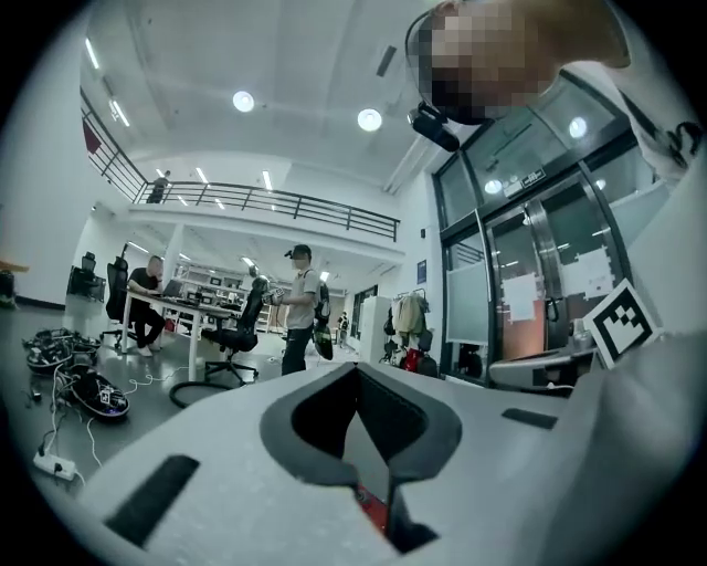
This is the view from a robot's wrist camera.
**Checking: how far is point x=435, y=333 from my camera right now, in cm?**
Estimated at 272.3 cm.

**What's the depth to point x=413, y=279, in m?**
The depth is 3.539 m.

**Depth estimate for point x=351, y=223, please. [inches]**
Around 167.8 in.

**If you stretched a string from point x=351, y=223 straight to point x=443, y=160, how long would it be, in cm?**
285.9 cm or so.

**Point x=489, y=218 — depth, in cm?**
Roughly 213.7 cm.

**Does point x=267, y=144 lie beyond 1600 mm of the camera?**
yes

